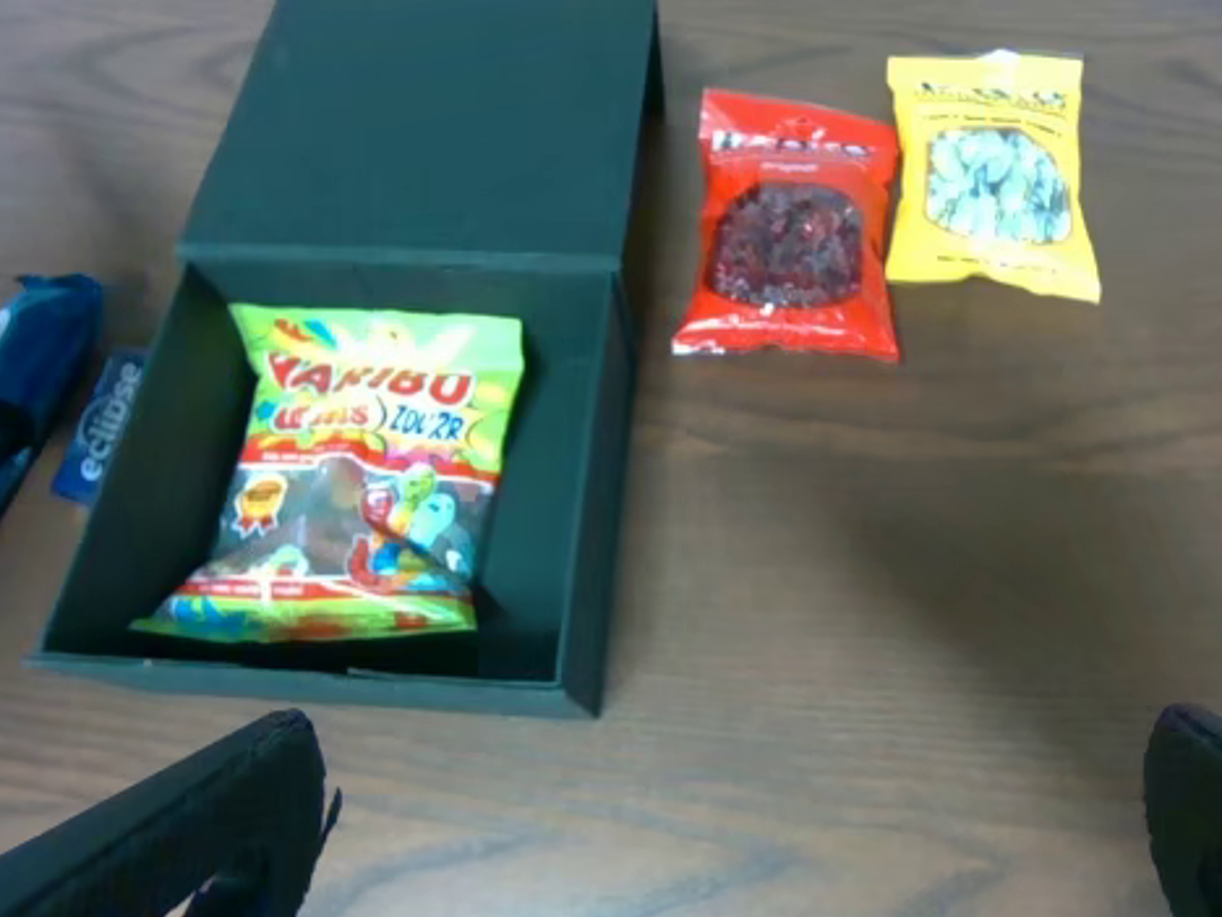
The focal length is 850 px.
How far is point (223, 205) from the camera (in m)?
0.39
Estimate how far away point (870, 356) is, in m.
0.44
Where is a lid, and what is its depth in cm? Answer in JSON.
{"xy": [429, 142], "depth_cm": 39.8}
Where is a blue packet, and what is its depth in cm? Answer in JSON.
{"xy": [30, 351], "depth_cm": 41.0}
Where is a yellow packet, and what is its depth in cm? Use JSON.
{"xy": [993, 223], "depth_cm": 44.4}
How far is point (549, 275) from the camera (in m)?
0.37
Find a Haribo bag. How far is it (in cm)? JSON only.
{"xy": [366, 479], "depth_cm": 39.3}
